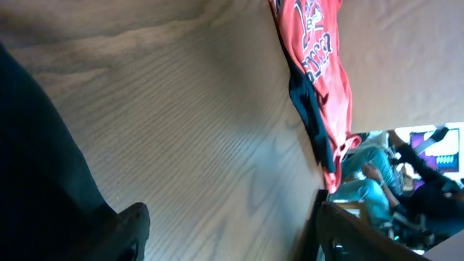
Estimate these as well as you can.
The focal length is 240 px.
(1) how far to the point @ x=40, y=170 from the fingertips
I need it in millimetres.
Solution: 107 millimeters
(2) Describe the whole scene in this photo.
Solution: A wide, distorted view looks across a brown wood-grain surface, with dark gripper fingers at the bottom edge. A black item lies along the left side, and a red or pink item with dark markings lies toward the upper right, next to something dark. At the far right is a blurry, cluttered background with a bright area.
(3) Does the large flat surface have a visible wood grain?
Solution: Yes, it does
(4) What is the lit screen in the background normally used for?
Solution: Displaying images or information
